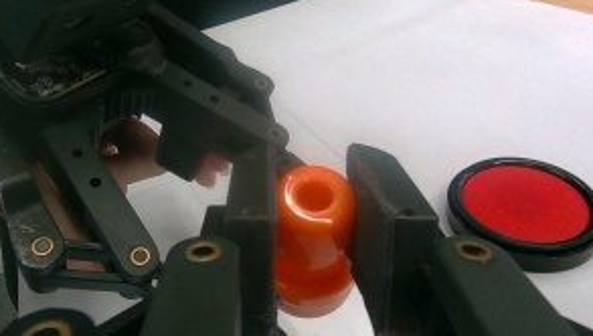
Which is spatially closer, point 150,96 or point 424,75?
point 150,96

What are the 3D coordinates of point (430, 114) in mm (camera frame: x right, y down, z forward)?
(93, -38, 312)

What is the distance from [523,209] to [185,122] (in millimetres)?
167

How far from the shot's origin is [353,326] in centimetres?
19.2

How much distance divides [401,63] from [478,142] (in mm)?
121

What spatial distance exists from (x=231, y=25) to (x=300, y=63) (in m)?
0.139

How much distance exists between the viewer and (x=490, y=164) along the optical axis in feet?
0.802

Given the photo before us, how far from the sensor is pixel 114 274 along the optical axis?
0.376 feet

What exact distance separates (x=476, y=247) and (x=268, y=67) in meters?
0.347

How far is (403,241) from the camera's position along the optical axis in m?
0.075

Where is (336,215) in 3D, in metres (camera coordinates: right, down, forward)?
(0.008, 0.010, 0.090)

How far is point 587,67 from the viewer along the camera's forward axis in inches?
13.23

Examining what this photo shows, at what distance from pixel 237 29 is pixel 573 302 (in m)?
0.403

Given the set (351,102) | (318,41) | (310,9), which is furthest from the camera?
(310,9)

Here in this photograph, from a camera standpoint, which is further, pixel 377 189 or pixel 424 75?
pixel 424 75

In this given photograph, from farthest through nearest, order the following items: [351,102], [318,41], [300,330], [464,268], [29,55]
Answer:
[318,41] → [351,102] → [300,330] → [29,55] → [464,268]

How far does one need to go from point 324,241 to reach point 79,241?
6.7 centimetres

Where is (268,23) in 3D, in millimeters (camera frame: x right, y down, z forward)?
(-32, -162, 486)

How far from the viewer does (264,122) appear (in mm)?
150

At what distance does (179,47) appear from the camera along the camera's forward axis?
0.151 metres

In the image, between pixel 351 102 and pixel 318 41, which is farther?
pixel 318 41

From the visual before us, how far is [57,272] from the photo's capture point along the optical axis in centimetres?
10.8

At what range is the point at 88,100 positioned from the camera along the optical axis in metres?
0.128
